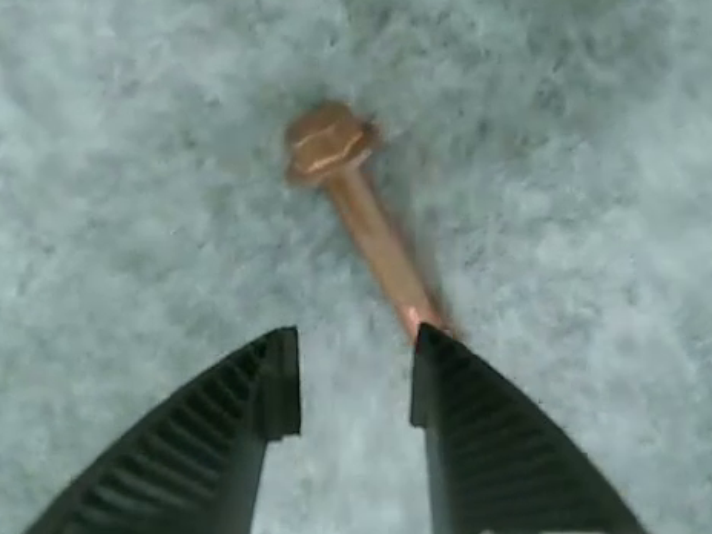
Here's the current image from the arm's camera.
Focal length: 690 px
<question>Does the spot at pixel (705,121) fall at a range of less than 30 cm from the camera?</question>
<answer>Yep.</answer>
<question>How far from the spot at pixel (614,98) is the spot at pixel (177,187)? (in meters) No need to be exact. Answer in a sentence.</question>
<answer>Going straight from the spot at pixel (177,187) to the spot at pixel (614,98) covers 0.10 m.</answer>
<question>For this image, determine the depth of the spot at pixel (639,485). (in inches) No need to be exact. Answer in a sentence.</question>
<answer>The depth of the spot at pixel (639,485) is 8 in.</answer>
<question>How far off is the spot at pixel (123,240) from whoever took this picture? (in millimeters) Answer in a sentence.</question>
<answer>Measured from the camera, the spot at pixel (123,240) is 156 mm away.</answer>
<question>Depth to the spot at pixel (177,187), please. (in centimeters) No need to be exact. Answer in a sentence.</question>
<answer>The spot at pixel (177,187) sits 15 cm from the camera.</answer>
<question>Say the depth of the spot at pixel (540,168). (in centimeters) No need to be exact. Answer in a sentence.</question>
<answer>In this image, the depth of the spot at pixel (540,168) is roughly 16 cm.</answer>
